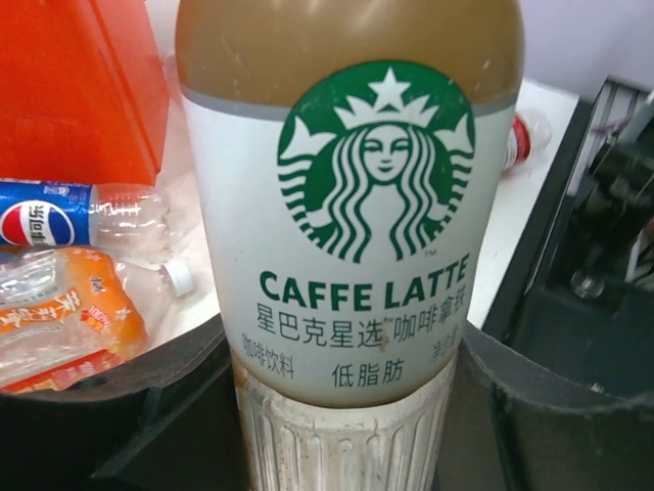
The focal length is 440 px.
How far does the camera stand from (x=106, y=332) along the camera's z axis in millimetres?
329

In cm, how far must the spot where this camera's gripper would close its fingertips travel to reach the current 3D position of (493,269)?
32.6

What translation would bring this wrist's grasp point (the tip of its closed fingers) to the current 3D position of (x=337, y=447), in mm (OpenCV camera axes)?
(-4, 21, -62)

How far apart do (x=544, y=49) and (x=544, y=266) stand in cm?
39.2

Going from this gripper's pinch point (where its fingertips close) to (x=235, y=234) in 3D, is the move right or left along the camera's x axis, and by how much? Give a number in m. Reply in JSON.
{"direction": "left", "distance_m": 0.020}

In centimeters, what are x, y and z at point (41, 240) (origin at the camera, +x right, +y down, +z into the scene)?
(-24.3, -0.4, 39.4)

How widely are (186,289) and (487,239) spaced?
0.990 ft

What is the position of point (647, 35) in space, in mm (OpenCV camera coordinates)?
(428, -281, 556)

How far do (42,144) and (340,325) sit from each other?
43.7 cm

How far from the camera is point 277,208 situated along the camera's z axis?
63 millimetres

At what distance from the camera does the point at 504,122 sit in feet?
0.21

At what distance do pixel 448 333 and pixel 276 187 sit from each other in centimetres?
4.3

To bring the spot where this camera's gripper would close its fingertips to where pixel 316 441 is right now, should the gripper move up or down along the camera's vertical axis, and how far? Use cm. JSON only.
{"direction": "down", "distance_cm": 2.0}

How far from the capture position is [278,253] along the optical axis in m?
0.07

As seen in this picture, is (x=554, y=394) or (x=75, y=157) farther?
(x=75, y=157)

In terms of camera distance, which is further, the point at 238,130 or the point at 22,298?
the point at 22,298

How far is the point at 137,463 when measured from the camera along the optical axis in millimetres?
63

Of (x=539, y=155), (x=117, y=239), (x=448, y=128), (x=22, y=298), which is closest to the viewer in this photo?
(x=448, y=128)

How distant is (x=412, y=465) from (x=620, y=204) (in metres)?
0.39

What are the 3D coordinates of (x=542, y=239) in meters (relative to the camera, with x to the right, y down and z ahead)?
(0.230, -0.006, 0.454)

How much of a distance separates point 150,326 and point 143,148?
0.624 ft

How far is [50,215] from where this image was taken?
386 mm

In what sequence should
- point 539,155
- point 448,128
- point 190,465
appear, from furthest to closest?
point 539,155 → point 190,465 → point 448,128

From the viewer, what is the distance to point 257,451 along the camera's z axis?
0.10 meters

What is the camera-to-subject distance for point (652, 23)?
544 mm

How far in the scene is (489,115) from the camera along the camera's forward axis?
2.41 inches

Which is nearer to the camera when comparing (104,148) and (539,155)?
(104,148)
